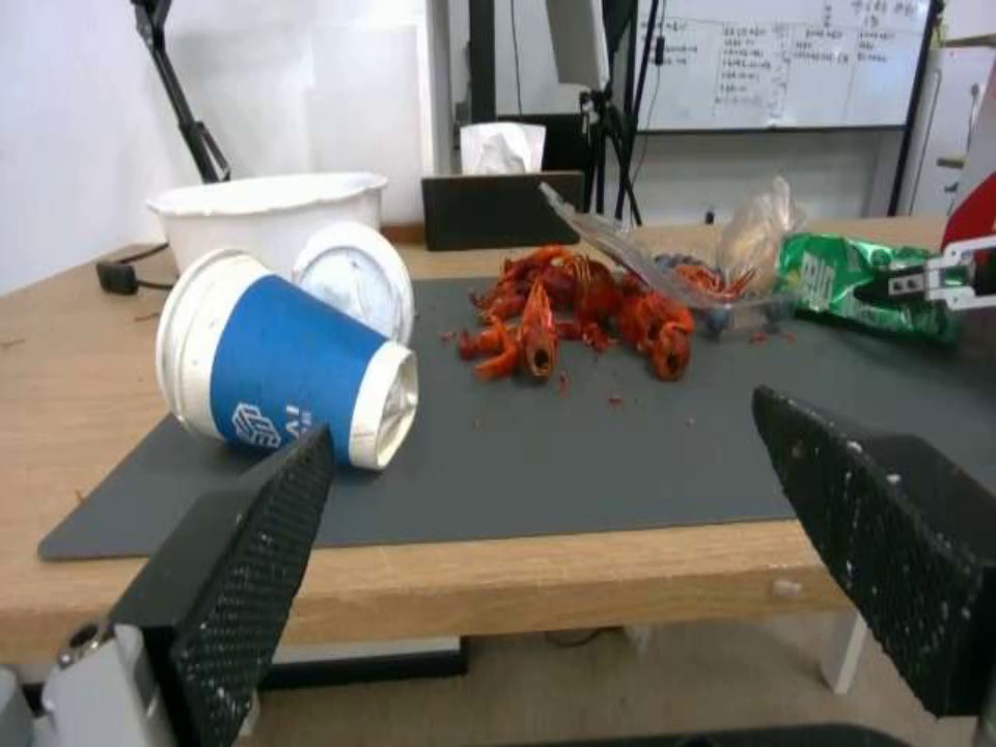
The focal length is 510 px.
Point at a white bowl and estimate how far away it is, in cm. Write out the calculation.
Pixel: (268, 216)
Opposite edges: (166, 237), (380, 218)
Span in the image = √((380 - 166)² + (237 - 218)²) = 215 px
Physical span ≈ 18.8 cm
Distance = focal length · physical span / span in the image = 510 · 18.8 / 215 = 44.6 cm
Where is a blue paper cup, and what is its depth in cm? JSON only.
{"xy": [260, 364], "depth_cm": 26.9}
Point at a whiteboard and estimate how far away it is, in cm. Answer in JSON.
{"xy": [748, 63], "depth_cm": 238.5}
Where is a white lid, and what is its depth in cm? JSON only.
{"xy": [351, 268], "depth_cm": 33.9}
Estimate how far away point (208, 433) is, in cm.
28.6
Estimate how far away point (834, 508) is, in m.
0.092
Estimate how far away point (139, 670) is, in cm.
6.3
